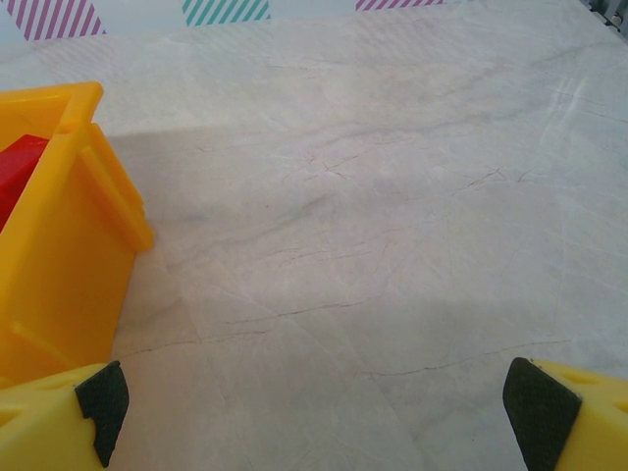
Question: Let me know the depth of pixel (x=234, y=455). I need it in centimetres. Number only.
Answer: 14.3

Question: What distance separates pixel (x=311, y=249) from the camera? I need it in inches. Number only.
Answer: 7.9

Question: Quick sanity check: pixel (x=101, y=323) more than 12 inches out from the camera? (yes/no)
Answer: no

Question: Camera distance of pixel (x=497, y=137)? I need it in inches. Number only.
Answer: 9.6

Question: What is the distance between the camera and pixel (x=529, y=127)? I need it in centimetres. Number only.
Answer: 24.8

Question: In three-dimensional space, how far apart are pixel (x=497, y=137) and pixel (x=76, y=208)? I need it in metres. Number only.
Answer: 0.236

